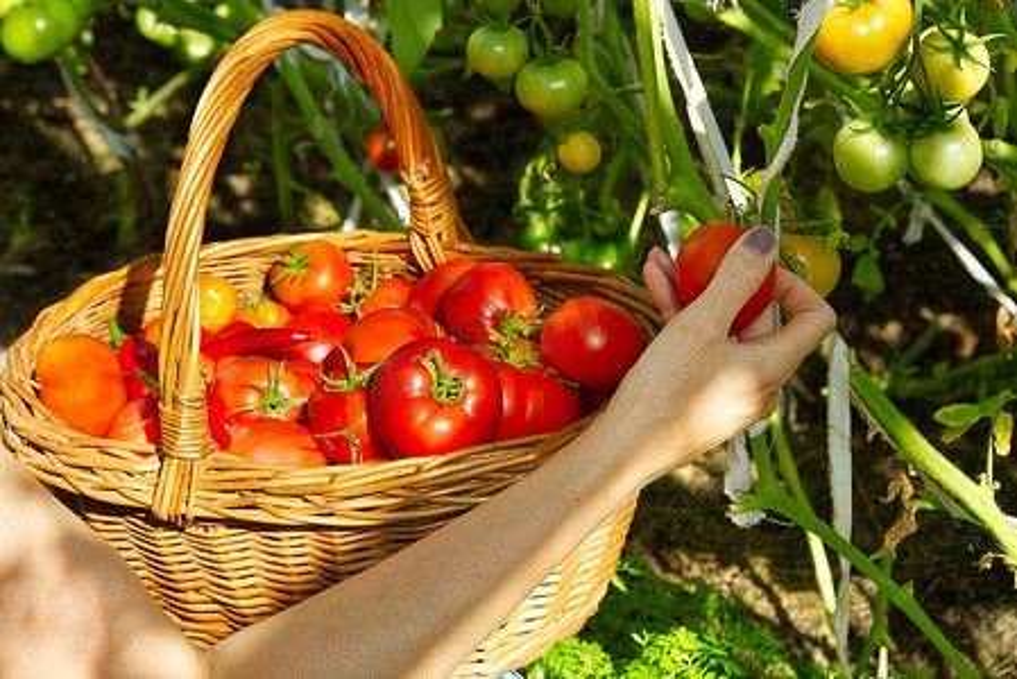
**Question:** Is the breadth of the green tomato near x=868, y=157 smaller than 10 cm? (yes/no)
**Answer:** Yes

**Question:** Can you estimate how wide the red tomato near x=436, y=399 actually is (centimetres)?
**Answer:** Around 7 cm across.

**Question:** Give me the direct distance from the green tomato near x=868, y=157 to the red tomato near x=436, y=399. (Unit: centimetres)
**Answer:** Best guess: 30 cm.

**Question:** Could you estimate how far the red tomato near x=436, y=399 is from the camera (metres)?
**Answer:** Looks like 1.05 m.

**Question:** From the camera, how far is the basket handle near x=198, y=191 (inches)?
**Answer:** The basket handle near x=198, y=191 sits about 40 in away.

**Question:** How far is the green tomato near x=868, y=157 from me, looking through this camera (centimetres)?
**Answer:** The depth is 103 cm.

